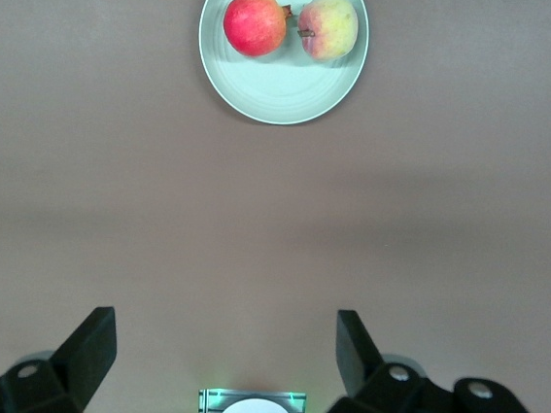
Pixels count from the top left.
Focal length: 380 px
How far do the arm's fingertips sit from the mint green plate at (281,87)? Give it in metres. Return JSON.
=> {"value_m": 0.418}
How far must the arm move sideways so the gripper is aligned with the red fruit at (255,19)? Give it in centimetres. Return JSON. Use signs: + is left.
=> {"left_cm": -1.5}
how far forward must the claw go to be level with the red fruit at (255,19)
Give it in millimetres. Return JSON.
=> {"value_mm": 309}
